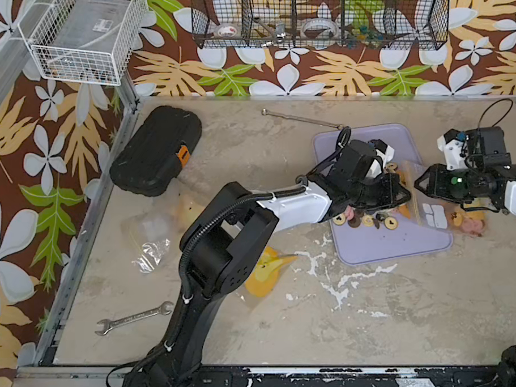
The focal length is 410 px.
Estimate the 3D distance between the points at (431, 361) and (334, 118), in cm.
65.5
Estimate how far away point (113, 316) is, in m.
0.847
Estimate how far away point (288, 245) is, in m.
0.942
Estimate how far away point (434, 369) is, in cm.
78.4
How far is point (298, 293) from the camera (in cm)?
87.4
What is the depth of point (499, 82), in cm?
123.3
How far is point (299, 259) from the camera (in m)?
0.920
